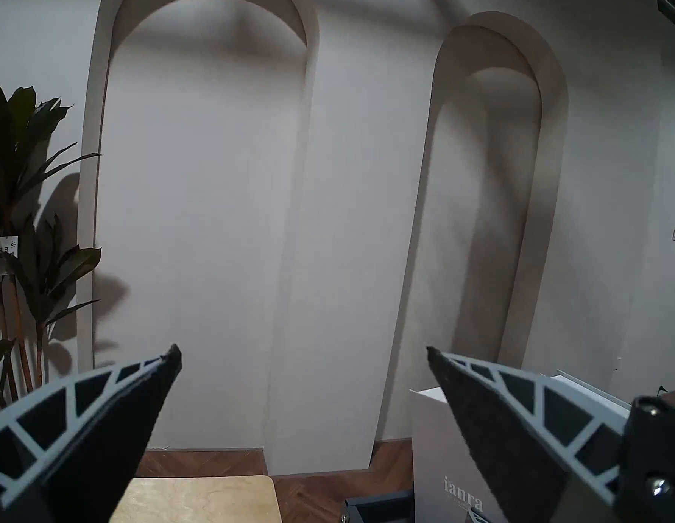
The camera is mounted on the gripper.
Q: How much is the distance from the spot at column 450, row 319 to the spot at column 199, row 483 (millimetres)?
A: 1611 mm
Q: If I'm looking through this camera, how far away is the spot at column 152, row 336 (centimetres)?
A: 152.9 cm
